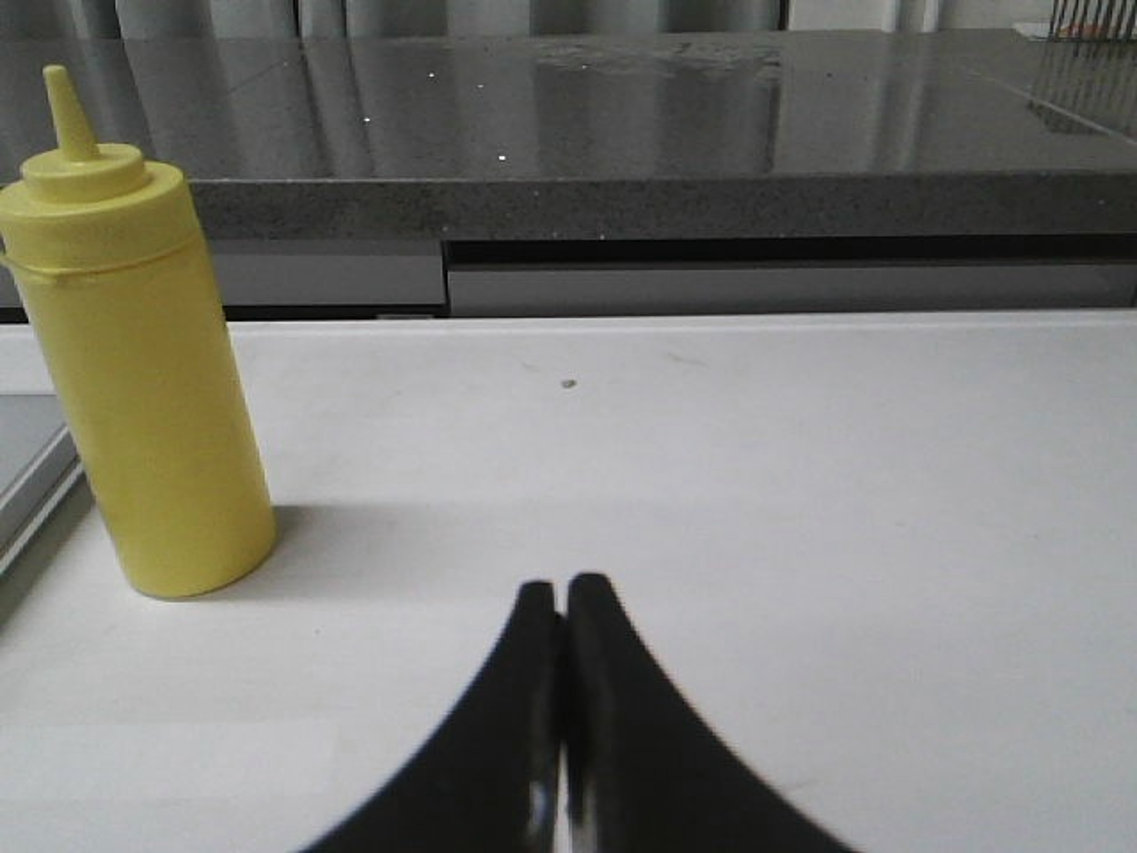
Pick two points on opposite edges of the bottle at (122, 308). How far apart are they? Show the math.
Real size ≈ 19.7 cm
Endpoints: (45, 67), (213, 588)
Apparent size = √((213 - 45)² + (588 - 67)²) = 547 px
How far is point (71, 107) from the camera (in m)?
0.283
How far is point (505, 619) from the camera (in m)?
0.343
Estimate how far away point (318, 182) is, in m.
0.535
